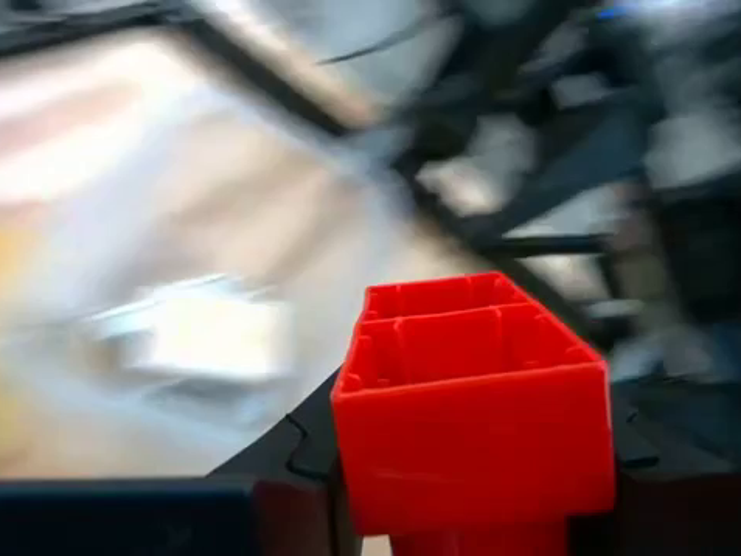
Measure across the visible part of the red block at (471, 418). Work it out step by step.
Physical size ≈ 3.3 cm
Opposite edges: (335, 427), (610, 410)
Apparent size = √((610 − 335)² + (427 − 410)²) = 276 px
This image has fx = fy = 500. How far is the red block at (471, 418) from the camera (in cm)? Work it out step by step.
Distance from the camera = focal length × physical size / apparent size = 500 × 3.3 / 276 = 6.0 cm
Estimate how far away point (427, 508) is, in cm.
6.2
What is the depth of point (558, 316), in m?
0.739
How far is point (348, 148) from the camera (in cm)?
70.6
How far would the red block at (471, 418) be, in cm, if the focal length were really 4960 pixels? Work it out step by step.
Distance from the camera = focal length × physical size / apparent size = 4960 × 3.3 / 276 = 59.3 cm
